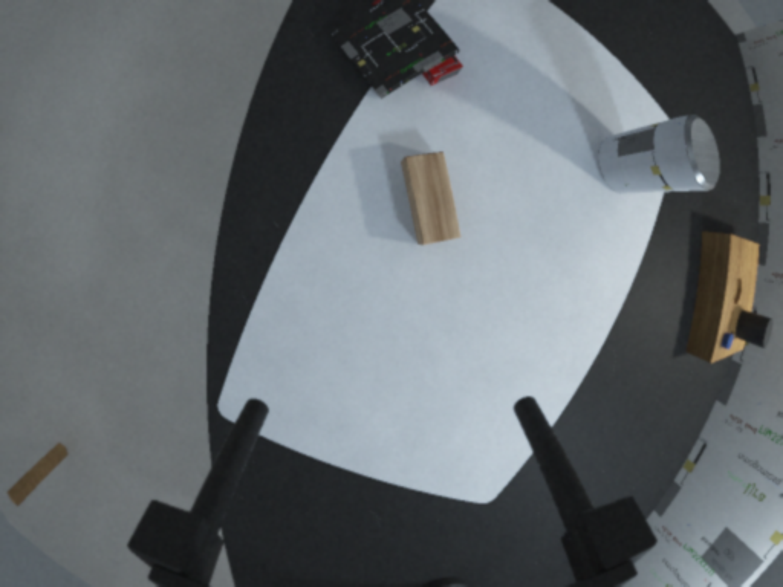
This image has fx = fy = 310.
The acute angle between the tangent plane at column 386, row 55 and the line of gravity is 70°.
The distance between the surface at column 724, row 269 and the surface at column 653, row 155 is 274 mm.
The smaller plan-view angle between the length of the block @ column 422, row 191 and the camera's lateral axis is 78°.
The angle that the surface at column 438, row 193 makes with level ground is 0°.
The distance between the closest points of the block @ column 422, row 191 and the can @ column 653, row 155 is 179 mm.
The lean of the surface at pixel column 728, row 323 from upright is 88°.
